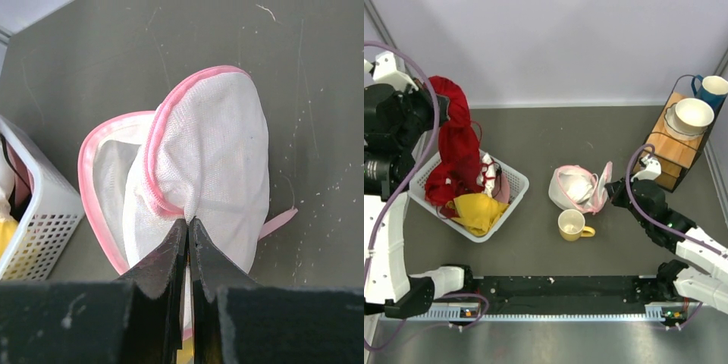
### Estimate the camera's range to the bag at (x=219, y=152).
0.171 meters

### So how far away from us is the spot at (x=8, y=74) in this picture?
0.718 meters

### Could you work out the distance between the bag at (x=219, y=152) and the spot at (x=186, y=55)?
0.283 meters

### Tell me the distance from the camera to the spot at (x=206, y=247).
0.103 meters

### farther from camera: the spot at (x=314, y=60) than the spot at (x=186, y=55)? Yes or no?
No

